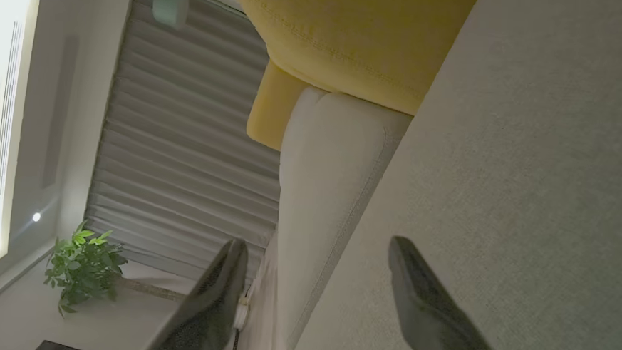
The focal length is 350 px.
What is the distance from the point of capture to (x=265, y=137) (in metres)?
3.009

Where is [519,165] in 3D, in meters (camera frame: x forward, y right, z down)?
(0.219, 0.130, -0.006)

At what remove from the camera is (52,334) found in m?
2.845

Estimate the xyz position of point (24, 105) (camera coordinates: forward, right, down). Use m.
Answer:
(2.882, -2.316, -0.559)

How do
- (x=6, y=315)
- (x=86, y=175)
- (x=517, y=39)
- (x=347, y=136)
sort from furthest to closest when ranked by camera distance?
(x=86, y=175), (x=6, y=315), (x=347, y=136), (x=517, y=39)

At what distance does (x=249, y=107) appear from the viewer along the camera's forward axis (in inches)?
151.56

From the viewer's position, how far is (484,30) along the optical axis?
350 millimetres

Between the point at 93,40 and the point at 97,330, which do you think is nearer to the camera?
the point at 97,330

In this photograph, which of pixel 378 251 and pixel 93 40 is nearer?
pixel 378 251

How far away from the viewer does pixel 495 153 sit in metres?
0.245

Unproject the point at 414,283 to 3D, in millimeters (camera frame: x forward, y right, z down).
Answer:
(85, 26, 27)

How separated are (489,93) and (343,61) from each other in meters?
0.296

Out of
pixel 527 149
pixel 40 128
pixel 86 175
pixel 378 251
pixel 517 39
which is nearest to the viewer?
pixel 527 149

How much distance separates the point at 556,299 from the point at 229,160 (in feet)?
12.977

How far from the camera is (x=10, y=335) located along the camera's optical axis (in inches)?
105.39

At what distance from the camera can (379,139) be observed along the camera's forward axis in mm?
655

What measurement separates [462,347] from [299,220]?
2.691 feet

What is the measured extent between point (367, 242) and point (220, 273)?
0.315 metres

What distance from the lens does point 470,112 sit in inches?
11.87

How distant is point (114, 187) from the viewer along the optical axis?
3.983 metres

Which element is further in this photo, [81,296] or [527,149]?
[81,296]

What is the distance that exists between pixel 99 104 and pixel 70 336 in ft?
7.467

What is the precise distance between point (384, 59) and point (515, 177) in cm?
36.2
